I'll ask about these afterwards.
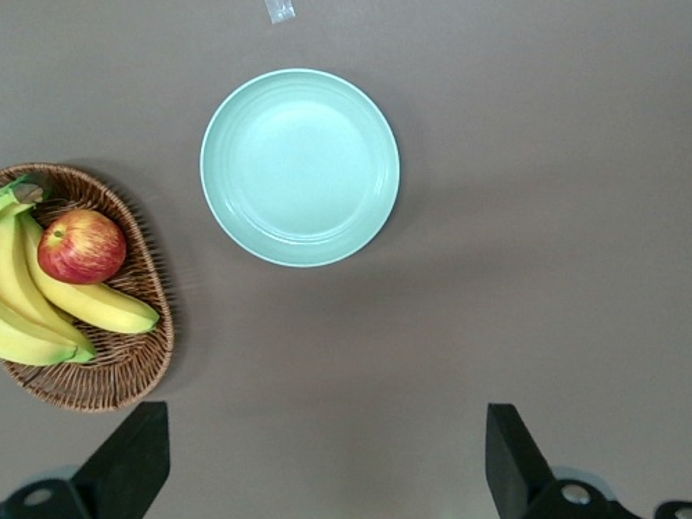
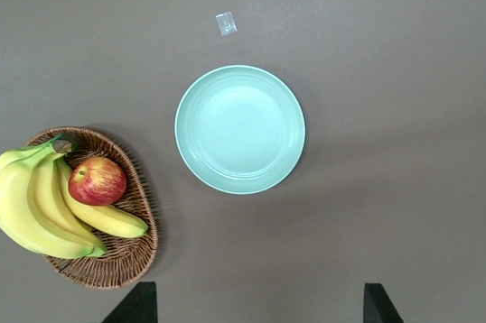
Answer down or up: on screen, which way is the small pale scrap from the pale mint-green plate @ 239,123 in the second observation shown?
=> Up
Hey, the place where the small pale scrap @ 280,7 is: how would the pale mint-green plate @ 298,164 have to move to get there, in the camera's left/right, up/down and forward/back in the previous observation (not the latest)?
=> 1.4 cm to the left, then 15.0 cm up, then 2.9 cm back
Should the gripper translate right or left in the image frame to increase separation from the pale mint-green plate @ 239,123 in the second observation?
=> Right
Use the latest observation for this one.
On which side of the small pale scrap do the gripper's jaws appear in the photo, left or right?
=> Right
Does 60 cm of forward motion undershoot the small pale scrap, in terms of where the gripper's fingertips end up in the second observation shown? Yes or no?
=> No
